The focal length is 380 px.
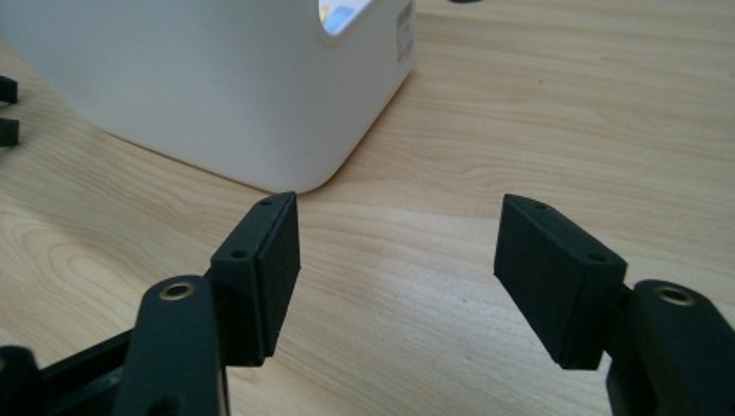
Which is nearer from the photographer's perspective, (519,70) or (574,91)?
(574,91)

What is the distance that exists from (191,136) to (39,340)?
0.14 meters

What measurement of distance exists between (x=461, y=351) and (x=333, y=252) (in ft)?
0.27

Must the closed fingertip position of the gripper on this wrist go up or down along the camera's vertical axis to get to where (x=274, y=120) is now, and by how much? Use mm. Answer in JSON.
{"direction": "up", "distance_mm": 48}

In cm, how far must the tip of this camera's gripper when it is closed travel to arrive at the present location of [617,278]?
5.7

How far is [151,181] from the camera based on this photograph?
10.35 inches

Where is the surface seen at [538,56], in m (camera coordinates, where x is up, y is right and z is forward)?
(0.115, 0.130, 0.284)

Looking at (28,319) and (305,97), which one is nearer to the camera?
(305,97)

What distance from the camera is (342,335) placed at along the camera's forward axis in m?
0.18

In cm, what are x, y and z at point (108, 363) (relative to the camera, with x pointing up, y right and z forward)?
(-2.7, -4.4, 6.4)

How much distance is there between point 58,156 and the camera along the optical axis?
0.973ft

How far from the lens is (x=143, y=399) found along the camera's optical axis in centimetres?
4.7

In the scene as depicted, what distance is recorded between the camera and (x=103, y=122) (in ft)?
0.90

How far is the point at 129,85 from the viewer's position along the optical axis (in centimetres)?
20.7

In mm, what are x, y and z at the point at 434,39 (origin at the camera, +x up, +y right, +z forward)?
(142, 57, 317)

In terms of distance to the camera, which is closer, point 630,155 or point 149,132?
point 630,155

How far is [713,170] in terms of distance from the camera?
20.4cm

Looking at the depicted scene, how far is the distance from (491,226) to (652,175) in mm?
96

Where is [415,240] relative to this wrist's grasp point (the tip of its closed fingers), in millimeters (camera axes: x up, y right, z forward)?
(-11, 17, 91)

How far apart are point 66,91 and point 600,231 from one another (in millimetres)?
348

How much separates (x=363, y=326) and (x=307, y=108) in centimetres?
10.9

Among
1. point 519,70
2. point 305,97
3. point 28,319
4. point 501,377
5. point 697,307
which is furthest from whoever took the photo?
point 519,70

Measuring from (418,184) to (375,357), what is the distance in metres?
0.10

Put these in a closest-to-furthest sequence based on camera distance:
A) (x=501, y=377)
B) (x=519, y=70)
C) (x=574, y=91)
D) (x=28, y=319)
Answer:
(x=501, y=377) → (x=28, y=319) → (x=574, y=91) → (x=519, y=70)

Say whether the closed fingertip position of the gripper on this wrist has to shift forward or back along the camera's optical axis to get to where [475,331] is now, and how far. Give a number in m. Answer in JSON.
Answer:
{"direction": "forward", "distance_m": 0.058}

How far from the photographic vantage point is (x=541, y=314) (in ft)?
0.28

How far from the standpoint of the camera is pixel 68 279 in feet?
0.73
